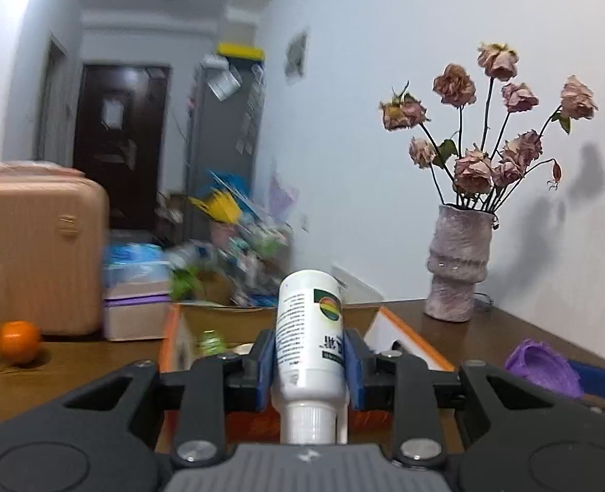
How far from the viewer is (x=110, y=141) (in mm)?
4142

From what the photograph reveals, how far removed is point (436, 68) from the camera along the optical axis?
3.624 feet

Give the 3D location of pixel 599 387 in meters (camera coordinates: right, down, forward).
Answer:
(0.179, 0.087, 0.169)

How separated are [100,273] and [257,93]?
283.6 cm

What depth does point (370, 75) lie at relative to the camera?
1.493 m

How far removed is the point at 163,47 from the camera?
13.403 feet

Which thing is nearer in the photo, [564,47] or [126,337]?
[126,337]

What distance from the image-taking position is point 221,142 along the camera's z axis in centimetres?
302.8

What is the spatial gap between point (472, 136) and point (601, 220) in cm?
46.3

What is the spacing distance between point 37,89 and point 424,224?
3273 mm

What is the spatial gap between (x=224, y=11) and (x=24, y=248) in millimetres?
4044

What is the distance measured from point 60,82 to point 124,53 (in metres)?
1.036

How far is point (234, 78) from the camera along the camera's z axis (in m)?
2.939

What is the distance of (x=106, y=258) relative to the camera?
0.540 m

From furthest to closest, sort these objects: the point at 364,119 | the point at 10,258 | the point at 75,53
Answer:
the point at 75,53, the point at 364,119, the point at 10,258

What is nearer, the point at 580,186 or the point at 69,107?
the point at 580,186

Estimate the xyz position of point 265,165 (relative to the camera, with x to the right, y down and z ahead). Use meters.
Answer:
(-0.279, -0.610, 2.859)

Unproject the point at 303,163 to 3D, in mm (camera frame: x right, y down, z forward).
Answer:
(6, -471, 2157)

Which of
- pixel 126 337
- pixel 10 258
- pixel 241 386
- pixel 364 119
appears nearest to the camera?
pixel 241 386

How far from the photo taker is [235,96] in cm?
297.6

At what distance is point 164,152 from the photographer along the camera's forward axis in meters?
4.434

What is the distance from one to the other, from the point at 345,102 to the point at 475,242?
3.890ft

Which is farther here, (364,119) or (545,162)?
(364,119)
